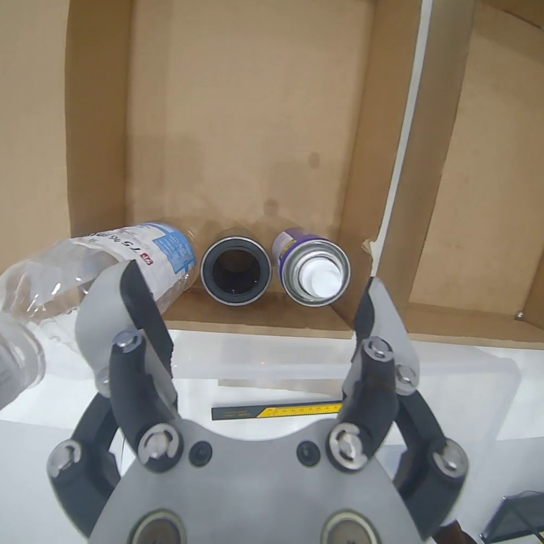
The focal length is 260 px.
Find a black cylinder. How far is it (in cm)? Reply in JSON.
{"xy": [235, 270], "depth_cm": 19.6}
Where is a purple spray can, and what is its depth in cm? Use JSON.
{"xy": [316, 273], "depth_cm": 14.8}
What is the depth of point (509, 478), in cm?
139.6
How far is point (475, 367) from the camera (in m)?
0.187
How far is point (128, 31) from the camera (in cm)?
19.3
